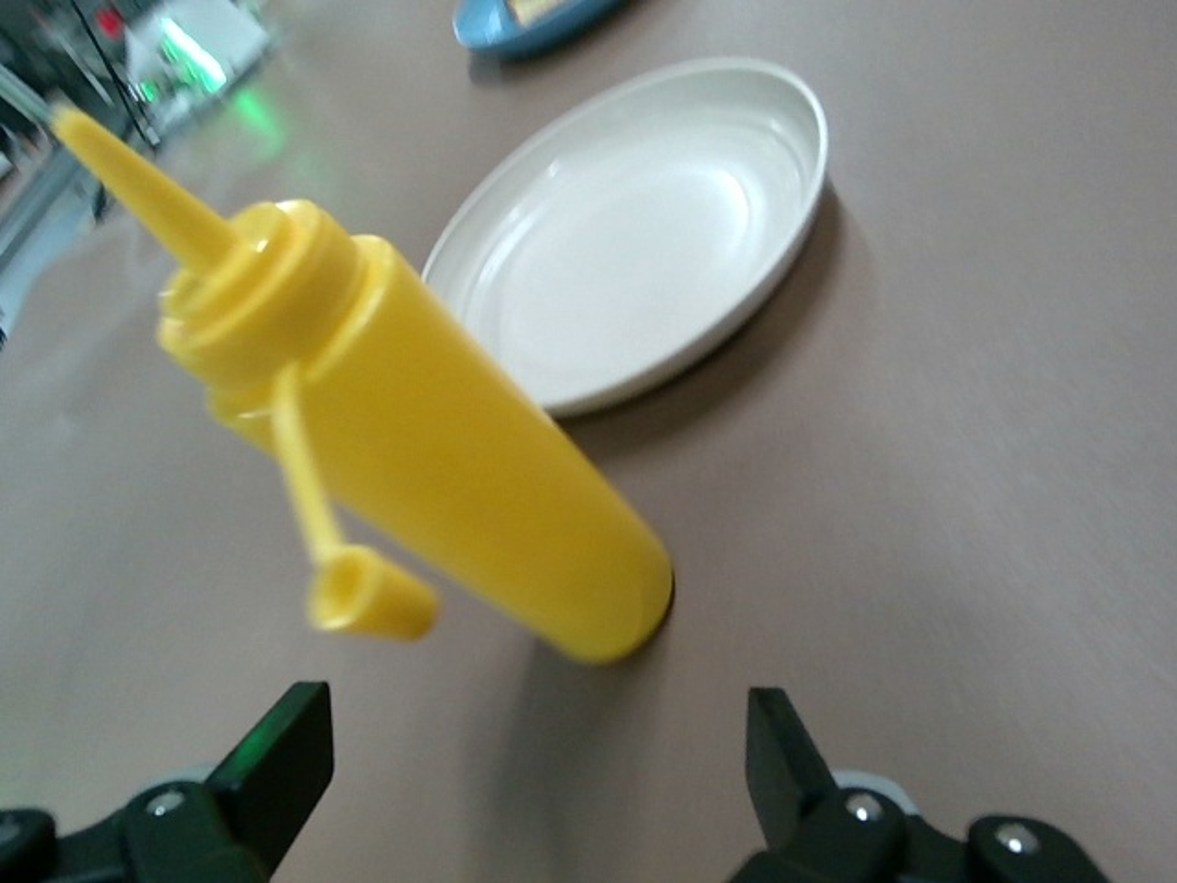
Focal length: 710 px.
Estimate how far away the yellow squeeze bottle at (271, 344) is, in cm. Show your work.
Actual span ≈ 15.3 cm
Edges: (58, 111), (533, 630)
Span in pixels = sqrt((533 - 58)^2 + (630 - 111)^2) = 704 px
Depth = focal length * actual span / span in pixels = 710 * 15.3 / 704 = 15.4 cm
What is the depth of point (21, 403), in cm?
65.6
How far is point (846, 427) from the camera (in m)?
0.220
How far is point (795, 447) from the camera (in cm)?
22.5
